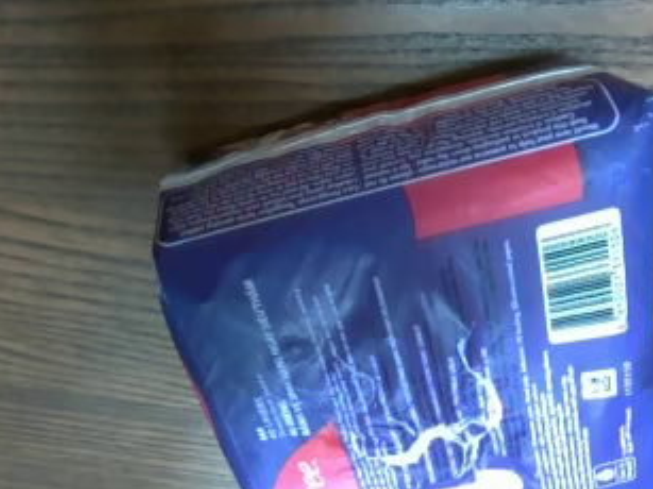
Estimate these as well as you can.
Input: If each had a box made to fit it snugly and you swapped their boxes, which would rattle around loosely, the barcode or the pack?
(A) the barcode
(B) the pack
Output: A
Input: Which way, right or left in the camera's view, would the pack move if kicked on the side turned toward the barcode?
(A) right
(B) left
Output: B
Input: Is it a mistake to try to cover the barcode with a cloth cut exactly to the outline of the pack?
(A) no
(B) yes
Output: A
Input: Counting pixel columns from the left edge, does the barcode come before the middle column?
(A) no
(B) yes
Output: A
